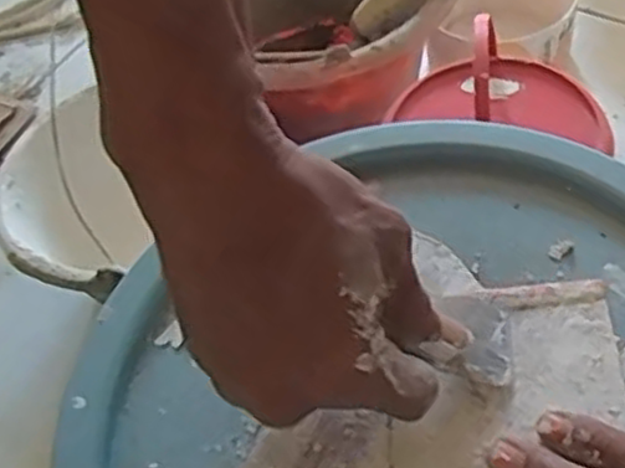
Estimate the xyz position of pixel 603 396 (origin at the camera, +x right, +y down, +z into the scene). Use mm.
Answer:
(121, 68, 344)

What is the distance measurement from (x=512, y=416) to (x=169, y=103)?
183mm

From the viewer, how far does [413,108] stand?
0.712 meters

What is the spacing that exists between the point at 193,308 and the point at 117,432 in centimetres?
9.6

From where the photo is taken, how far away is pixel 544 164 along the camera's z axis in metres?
0.421

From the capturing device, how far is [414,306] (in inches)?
12.95

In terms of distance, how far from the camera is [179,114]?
0.289 meters

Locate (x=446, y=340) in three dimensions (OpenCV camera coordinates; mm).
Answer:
(54, 43, 341)

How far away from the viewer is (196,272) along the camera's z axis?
0.986 ft

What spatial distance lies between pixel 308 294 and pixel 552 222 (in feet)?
0.542

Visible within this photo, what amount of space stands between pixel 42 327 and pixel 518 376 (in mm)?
632

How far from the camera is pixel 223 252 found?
0.958 ft

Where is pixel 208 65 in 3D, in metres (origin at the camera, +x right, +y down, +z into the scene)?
(-0.033, -0.055, 0.289)

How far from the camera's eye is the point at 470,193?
0.420m

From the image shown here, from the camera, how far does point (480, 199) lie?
417mm

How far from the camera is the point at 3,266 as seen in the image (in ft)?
3.044

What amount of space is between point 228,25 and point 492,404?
0.600 feet
